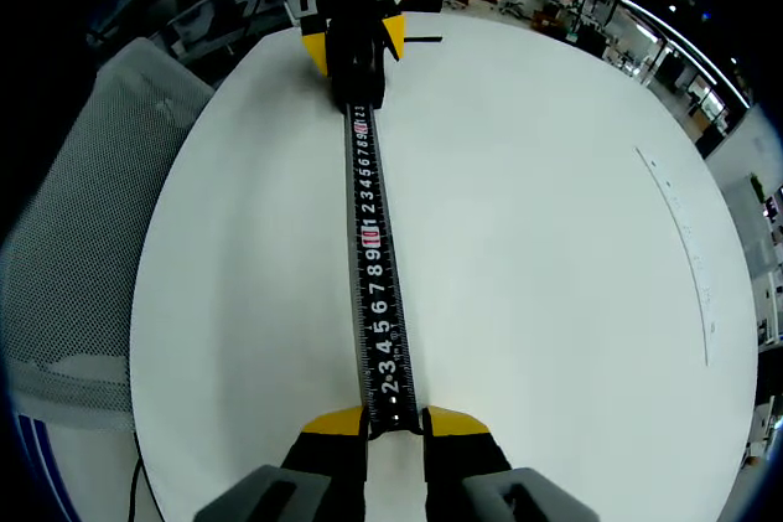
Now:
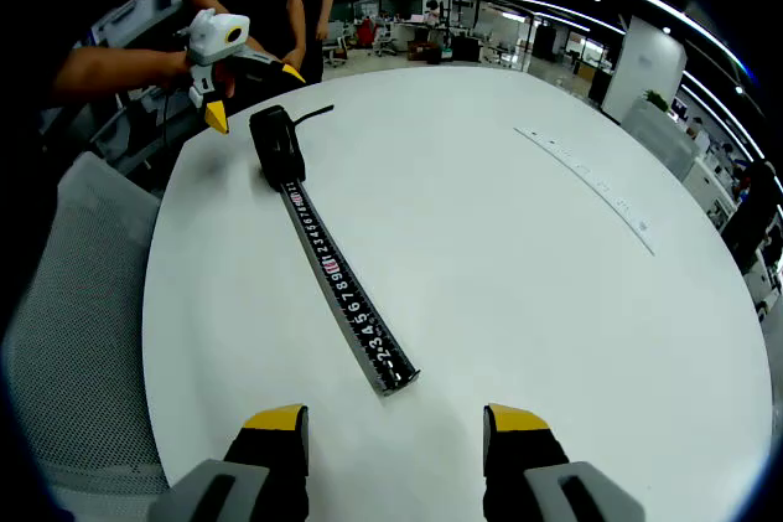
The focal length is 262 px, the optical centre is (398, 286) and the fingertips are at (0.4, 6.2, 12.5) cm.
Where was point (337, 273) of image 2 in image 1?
[375, 250]
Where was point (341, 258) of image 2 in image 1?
[387, 230]
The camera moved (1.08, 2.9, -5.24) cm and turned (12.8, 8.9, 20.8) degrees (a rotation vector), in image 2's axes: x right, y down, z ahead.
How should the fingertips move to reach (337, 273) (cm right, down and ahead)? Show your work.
In image 1: (375, 250)
Lens distortion: small
With the camera's turn undone = (375, 250) rotated by (-12.8, -8.9, -20.8) degrees = (333, 326)
Disparity in y = 326 - 273 = 53 px
Pixels from centre = 326 - 286 = 40 px
Depth = (focal length · move down - pixels from centre · move ahead) / disparity = (262 · 2.9 - 40 · (-5.24)) / 53 = (759.8 - (-209.6)) / 53 = 969.4 / 53 = 18.3 cm
Right of the camera = (x - centre x) · depth / focal length = (337 - 398) · 18.3 / 262 = -4.3 cm
Down from the camera = (y - centre y) · depth / focal length = (273 - 286) · 18.3 / 262 = -0.9 cm
From the fingertips = (right, down, depth) - fingertips = (-4.3, -0.9, 18.3) - (0.4, 6.2, 12.5) = (-4.7, -7.1, 5.8) cm
Between the fingers? no
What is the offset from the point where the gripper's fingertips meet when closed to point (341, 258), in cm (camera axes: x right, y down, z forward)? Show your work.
In image 1: (387, 230)
Lens distortion: small
With the camera's turn undone = (387, 230) rotated by (-12.8, -8.9, -20.8) degrees = (338, 303)
Disparity in y = 303 - 258 = 45 px
Pixels from centre = 303 - 286 = 17 px
Depth = (focal length · move down - pixels from centre · move ahead) / disparity = (262 · 2.9 - 17 · (-5.24)) / 45 = (759.8 - (-89.08)) / 45 = 848.88 / 45 = 18.9 cm
Right of the camera = (x - centre x) · depth / focal length = (341 - 398) · 18.9 / 262 = -4.1 cm
Down from the camera = (y - centre y) · depth / focal length = (258 - 286) · 18.9 / 262 = -2.0 cm
From the fingertips = (right, down, depth) - fingertips = (-4.1, -2.0, 18.9) - (0.4, 6.2, 12.5) = (-4.5, -8.2, 6.4) cm
Between the fingers? no
